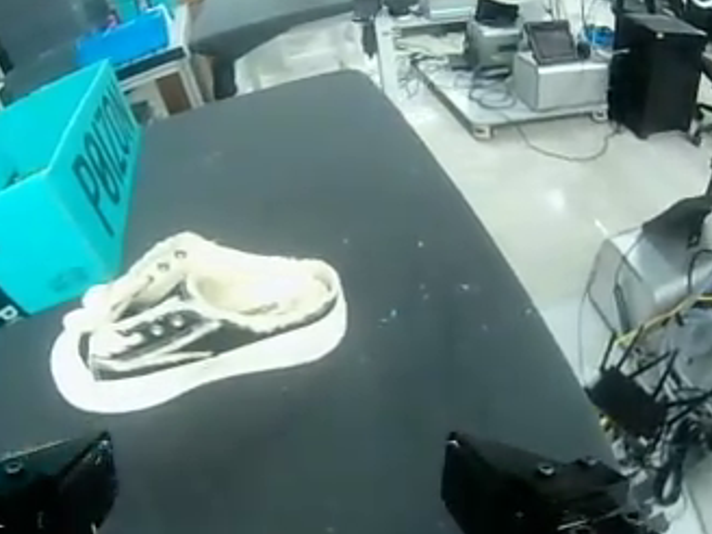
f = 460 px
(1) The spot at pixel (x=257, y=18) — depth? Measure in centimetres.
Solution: about 122.7 centimetres
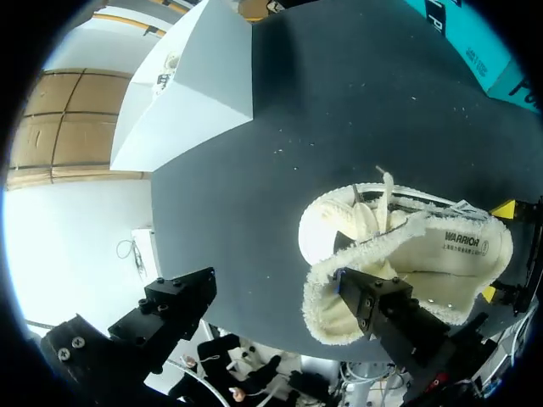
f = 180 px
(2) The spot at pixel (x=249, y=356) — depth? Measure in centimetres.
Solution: about 134.2 centimetres
